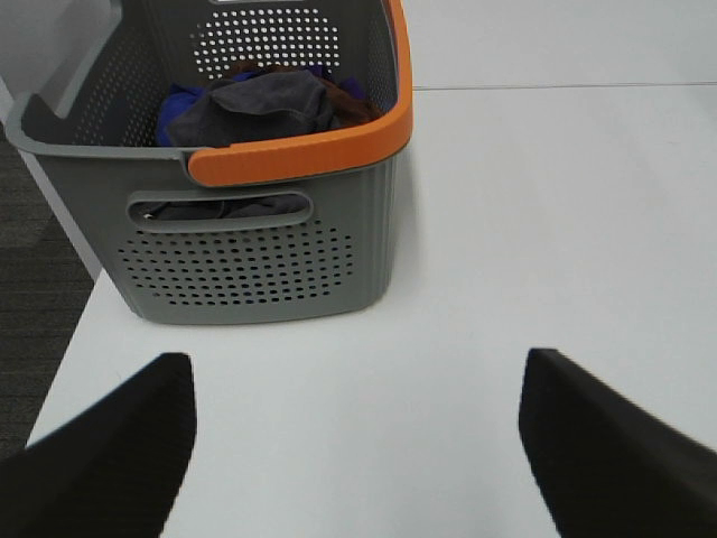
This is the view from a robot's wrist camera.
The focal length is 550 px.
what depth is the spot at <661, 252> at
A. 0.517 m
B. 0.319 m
A. 0.517 m
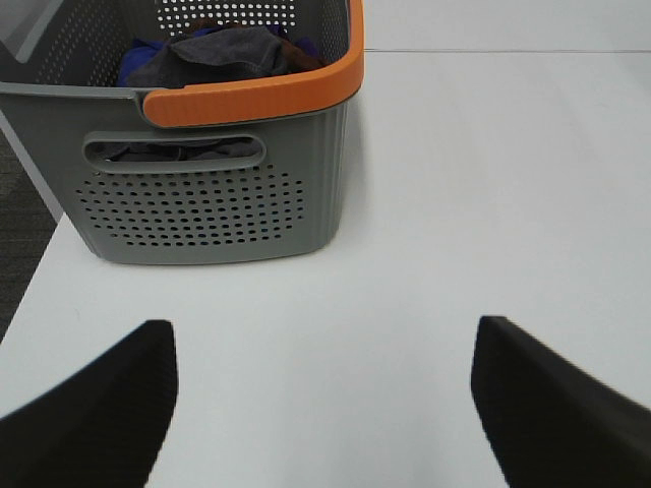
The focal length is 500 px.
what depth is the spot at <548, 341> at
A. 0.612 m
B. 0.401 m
B. 0.401 m
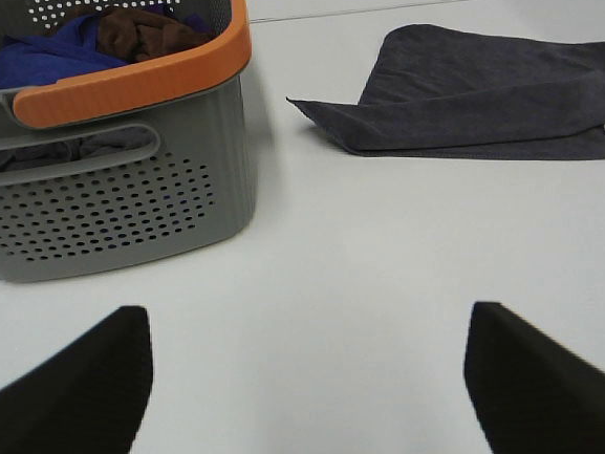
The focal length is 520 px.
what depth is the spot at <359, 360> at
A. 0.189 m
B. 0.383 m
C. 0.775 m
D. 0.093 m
B. 0.383 m
